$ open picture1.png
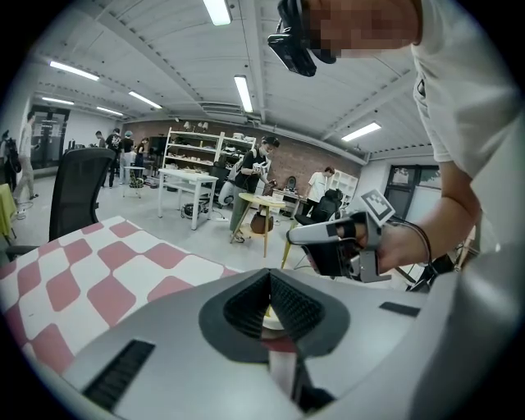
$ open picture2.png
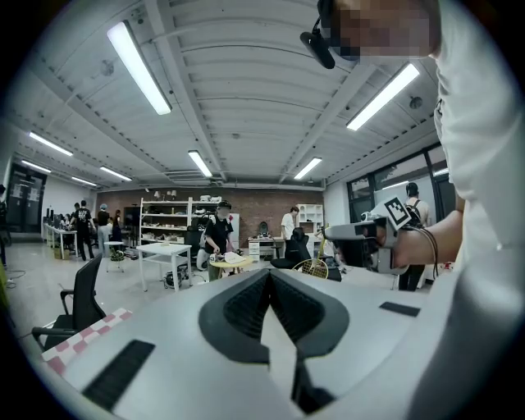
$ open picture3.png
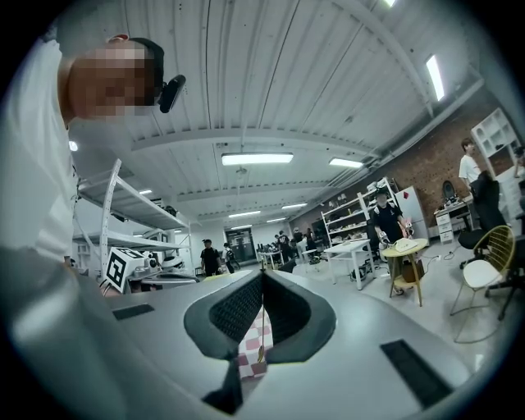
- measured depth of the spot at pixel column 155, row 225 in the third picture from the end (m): 1.49
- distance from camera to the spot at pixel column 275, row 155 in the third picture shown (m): 1.92
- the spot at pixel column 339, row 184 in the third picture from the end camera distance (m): 3.79
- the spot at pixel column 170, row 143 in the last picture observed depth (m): 1.34
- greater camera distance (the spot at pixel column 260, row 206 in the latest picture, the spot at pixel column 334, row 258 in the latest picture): spot at pixel column 260, row 206 in the latest picture
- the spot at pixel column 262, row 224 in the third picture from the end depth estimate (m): 1.54
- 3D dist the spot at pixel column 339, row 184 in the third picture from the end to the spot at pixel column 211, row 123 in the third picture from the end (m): 4.91
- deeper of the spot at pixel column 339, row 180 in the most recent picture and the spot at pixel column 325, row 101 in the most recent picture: spot at pixel column 339, row 180 in the most recent picture
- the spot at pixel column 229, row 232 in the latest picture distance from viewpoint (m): 4.91
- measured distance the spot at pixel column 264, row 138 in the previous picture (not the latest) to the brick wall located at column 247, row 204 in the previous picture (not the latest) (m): 2.54
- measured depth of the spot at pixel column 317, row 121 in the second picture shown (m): 1.76
